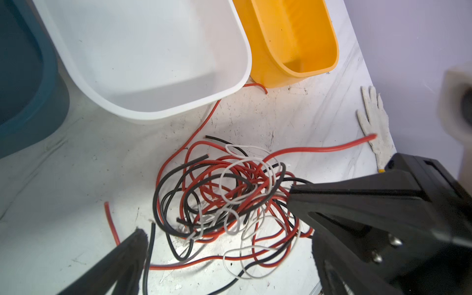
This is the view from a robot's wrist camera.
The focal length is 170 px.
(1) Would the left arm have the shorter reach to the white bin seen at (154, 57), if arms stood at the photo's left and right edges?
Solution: Yes
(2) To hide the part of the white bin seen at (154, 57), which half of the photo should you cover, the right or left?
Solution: Left
